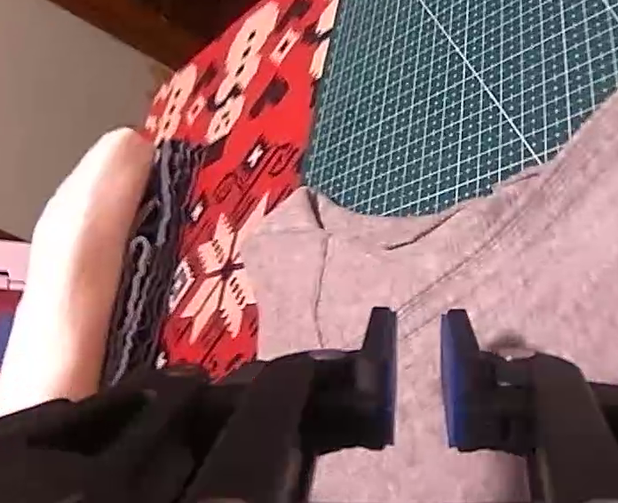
I'm wondering how far the spot at pixel column 311, row 124 is from the white roll at pixel column 84, row 257.
A) 17.2cm
B) 26.1cm
C) 11.3cm
Answer: A
Distance from the mat at pixel column 484, row 8 to the spot at pixel column 280, row 471?
A) 52.5cm
B) 25.2cm
C) 109.3cm
Answer: B
What is the distance between the spot at pixel column 104, row 331 and the spot at pixel column 165, row 342, measured point to point?
A) 7.0cm
B) 12.2cm
C) 4.0cm
Answer: C
Which one is closer up, the white roll at pixel column 84, row 257 or the mat at pixel column 484, row 8?
A) the mat
B) the white roll
Answer: A
